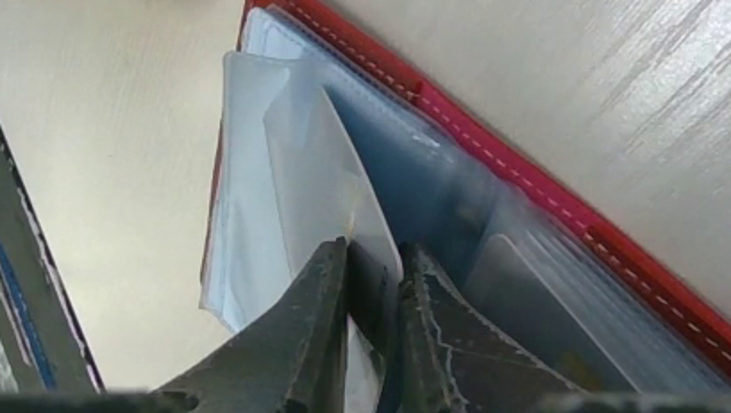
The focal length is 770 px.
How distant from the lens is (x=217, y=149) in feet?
0.691

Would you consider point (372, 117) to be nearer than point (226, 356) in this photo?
No

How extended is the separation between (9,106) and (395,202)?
28.4cm

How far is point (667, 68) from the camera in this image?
109 millimetres

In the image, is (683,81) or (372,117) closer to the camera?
(683,81)

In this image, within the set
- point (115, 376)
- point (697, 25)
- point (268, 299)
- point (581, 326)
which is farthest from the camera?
point (115, 376)

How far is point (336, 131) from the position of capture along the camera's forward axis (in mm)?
154

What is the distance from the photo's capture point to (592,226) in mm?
124

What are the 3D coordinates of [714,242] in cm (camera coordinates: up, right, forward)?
(-0.5, 5.0, 10.9)

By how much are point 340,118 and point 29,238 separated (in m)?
0.275

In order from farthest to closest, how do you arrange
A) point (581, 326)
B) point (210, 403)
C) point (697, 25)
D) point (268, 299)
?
1. point (268, 299)
2. point (581, 326)
3. point (697, 25)
4. point (210, 403)

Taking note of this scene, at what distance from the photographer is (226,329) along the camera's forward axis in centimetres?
23.5

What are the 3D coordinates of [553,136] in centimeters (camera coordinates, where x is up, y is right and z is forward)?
(1.2, 3.1, 12.7)

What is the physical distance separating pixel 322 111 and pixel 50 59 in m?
0.199

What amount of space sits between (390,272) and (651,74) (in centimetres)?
5.6

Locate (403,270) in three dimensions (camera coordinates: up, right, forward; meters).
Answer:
(-0.011, 0.006, 0.131)

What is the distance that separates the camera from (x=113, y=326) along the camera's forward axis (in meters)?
0.313

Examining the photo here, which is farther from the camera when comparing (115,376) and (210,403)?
(115,376)

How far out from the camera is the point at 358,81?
15.5cm

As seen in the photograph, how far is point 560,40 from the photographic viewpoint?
123 millimetres

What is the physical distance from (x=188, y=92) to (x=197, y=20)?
2.3 cm

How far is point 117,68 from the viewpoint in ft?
0.863
